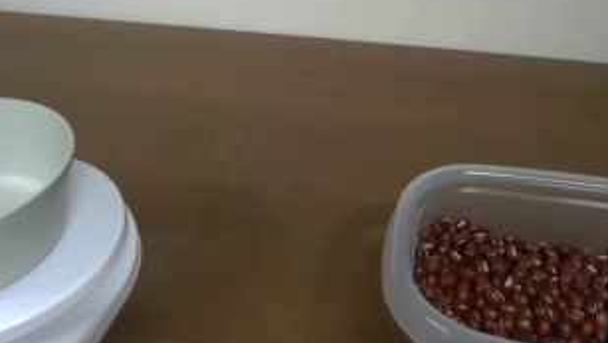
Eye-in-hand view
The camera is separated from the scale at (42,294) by 29 cm.
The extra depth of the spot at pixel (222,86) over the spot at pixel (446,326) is 31 cm.
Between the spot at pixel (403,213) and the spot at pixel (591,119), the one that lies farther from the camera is the spot at pixel (591,119).
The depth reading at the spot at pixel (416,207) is 29 cm.
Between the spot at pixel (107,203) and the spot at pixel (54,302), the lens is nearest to the spot at pixel (54,302).
